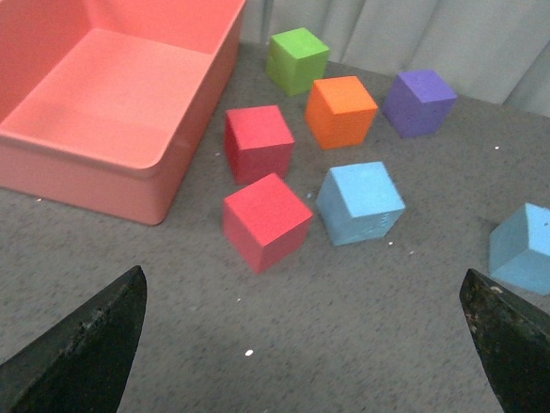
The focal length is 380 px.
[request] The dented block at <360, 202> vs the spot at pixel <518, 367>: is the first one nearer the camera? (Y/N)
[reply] N
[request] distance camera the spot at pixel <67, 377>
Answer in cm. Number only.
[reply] 6.6
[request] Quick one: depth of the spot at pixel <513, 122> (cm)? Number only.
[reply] 58.7
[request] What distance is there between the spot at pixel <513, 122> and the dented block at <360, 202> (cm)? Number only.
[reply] 38.9
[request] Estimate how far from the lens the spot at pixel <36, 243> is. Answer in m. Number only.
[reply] 0.345
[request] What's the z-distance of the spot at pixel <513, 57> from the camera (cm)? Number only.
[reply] 54.8
